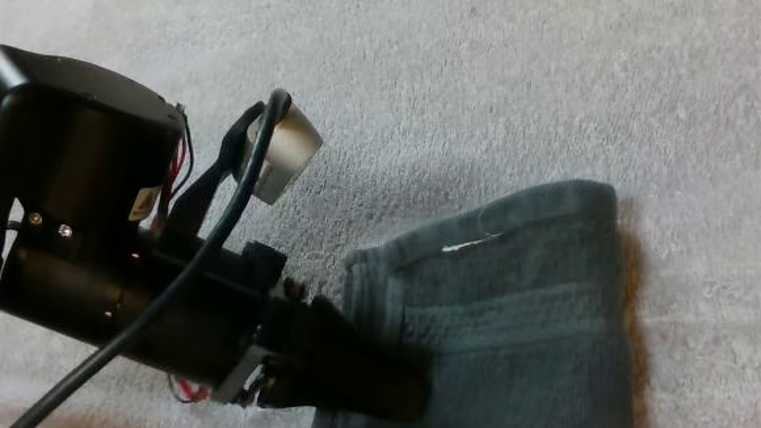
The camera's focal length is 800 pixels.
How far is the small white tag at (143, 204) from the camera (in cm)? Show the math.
True size ≈ 1.3 cm
Endpoints: (137, 220), (150, 188)
Size in the image = sqrt((150 - 137)^2 + (220 - 188)^2) = 35 px
Depth = focal length * true size / size in the image = 800 * 1.3 / 35 = 29.7 cm
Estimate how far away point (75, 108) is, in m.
0.26
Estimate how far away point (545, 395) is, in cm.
36.2
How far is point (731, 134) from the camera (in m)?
0.37
